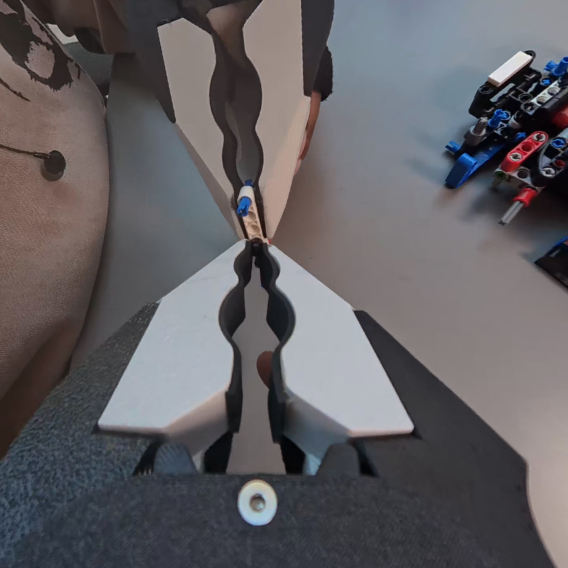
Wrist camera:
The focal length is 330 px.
If I drew a straight line from pixel (194, 428) to the white holed beam near (251, 218), how long would it be? Answer in a sentence. -> Measured point to point, pixel (194, 428) and the white holed beam near (251, 218) are 4.2 inches apart.
Is the gap between the camera and pixel (423, 450) smaller than 1 inch? -> nope
From the camera, how far is the white holed beam near (251, 218)? Answer in a sentence. -> In camera coordinates, the white holed beam near (251, 218) has a depth of 6.0 inches.
Verify: pixel (164, 398) has smaller depth from the camera than pixel (231, 445). -> yep
If you measured straight from pixel (3, 400) to pixel (423, 450) with a ruler, what would you get? Answer in a sentence. -> The actual distance between pixel (3, 400) and pixel (423, 450) is close to 8.9 inches.
What's the straight distance from pixel (231, 445) over to pixel (105, 174)? Answer in a sentence. -> In the real scene, pixel (231, 445) and pixel (105, 174) are separated by 8.2 inches, point to point.
